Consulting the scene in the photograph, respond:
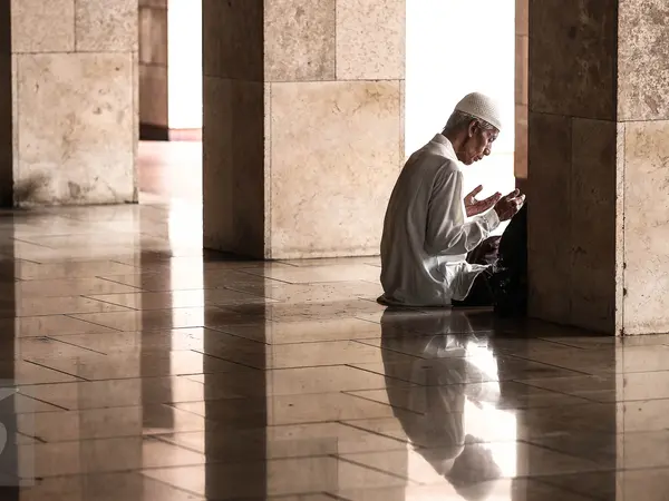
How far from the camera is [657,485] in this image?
5.76 m

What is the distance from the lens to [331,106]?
39.1 feet

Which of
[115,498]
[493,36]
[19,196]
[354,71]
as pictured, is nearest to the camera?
[115,498]

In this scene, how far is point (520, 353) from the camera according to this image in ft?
27.2

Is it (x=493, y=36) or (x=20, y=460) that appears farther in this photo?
(x=493, y=36)

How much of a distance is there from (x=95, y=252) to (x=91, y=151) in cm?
337

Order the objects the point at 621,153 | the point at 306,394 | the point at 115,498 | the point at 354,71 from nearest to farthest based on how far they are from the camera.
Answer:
the point at 115,498 < the point at 306,394 < the point at 621,153 < the point at 354,71

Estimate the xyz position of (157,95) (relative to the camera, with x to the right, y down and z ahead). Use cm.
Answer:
(-250, -221, 2395)

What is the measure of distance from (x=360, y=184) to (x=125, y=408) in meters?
5.25

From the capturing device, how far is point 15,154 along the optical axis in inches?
594

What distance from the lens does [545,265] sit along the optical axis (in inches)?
365

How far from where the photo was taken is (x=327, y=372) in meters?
7.78

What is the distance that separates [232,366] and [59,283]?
2.95 m

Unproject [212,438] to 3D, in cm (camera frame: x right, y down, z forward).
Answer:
(-47, 72, 646)

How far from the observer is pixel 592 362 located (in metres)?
8.05

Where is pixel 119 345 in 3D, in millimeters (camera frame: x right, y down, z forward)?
(-1072, 476, 8446)

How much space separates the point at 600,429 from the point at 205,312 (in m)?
3.40

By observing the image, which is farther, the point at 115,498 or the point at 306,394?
the point at 306,394

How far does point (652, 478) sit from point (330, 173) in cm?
633

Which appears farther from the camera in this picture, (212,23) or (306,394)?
(212,23)

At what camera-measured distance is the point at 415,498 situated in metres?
5.59

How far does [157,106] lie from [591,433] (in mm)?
17932

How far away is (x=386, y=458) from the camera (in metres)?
6.15
